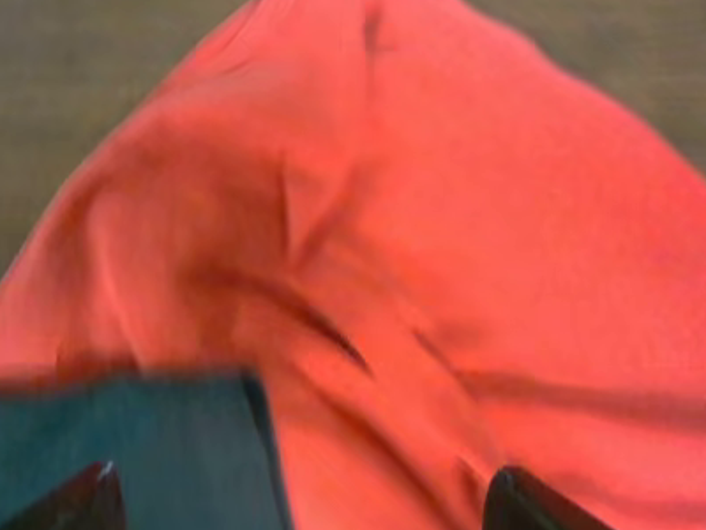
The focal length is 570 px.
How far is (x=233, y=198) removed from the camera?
0.207 m

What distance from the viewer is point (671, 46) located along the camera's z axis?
0.759ft

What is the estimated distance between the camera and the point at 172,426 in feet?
0.645

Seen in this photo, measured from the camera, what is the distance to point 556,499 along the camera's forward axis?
7.9 cm

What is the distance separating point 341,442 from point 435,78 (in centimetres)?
13.9

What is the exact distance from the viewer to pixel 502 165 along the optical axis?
8.37 inches

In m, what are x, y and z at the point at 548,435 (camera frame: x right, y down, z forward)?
(0.062, 0.054, 0.186)

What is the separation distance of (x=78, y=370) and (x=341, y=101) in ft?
0.459

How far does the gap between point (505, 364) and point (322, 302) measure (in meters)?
0.065

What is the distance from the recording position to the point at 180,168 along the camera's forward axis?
20.7 centimetres

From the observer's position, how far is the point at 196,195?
20.6 cm

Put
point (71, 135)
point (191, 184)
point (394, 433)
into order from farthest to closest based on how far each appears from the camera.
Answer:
1. point (71, 135)
2. point (191, 184)
3. point (394, 433)

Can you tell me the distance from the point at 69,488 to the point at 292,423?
12.2 centimetres

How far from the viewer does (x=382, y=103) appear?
22.2cm

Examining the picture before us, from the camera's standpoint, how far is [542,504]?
0.256 ft

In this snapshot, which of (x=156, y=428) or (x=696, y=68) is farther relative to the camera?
(x=696, y=68)

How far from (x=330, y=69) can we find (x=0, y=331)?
159 mm

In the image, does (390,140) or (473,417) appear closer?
(473,417)

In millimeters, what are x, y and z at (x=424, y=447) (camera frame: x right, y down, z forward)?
(22, 58, 184)

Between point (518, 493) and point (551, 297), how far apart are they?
12.8 cm

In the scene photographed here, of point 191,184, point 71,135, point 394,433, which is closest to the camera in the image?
point 394,433

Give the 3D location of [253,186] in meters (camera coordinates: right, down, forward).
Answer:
(-0.037, -0.029, 0.208)

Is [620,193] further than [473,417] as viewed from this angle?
Yes
